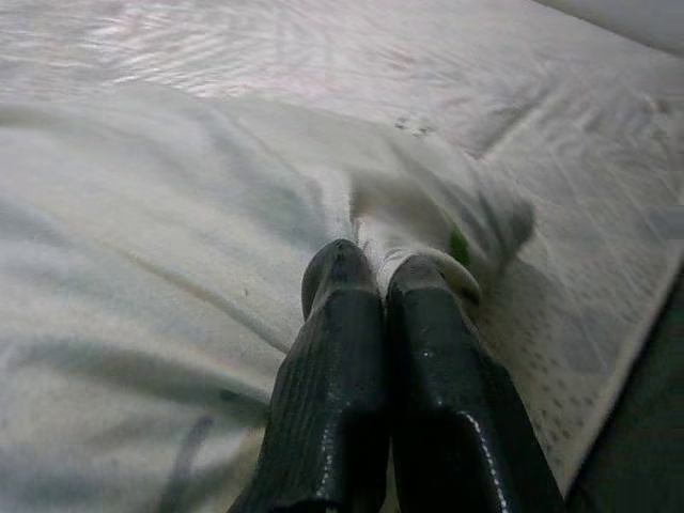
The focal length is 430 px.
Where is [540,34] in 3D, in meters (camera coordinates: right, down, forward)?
(0.467, -0.520, 1.035)

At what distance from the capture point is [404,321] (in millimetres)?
70

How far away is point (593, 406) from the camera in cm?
44.9

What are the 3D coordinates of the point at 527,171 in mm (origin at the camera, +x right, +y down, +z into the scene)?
(293, -128, 695)

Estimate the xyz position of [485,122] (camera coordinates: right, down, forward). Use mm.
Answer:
(251, -230, 771)

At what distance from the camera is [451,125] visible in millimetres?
749

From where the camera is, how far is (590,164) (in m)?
0.73

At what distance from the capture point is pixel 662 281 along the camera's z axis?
57.4cm

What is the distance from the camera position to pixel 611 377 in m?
0.47

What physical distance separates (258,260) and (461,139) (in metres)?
0.68

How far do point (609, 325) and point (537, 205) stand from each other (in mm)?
204

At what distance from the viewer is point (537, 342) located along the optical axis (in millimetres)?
492

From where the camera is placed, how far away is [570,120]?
81.0 centimetres

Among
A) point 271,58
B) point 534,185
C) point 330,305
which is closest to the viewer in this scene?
point 330,305

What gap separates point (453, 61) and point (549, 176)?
36.1 cm

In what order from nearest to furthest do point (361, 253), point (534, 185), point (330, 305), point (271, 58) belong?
point (330, 305) < point (361, 253) < point (534, 185) < point (271, 58)

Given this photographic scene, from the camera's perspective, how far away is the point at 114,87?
0.70 meters

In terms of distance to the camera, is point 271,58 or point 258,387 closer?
point 258,387

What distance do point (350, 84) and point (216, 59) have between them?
250mm

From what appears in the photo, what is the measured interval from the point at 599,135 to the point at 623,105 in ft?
0.48

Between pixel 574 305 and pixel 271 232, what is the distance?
51.3 centimetres

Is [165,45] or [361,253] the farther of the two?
[165,45]

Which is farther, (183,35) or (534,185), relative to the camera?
(183,35)
